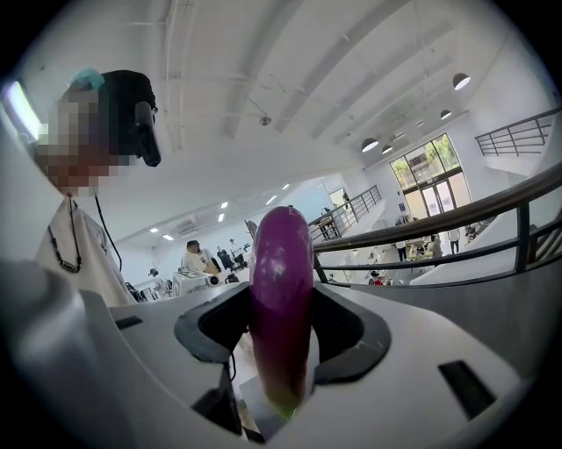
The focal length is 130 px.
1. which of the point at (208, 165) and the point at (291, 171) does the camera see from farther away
point at (291, 171)
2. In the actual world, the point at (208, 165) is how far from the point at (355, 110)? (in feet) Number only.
14.6
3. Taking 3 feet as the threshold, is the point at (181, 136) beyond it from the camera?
yes
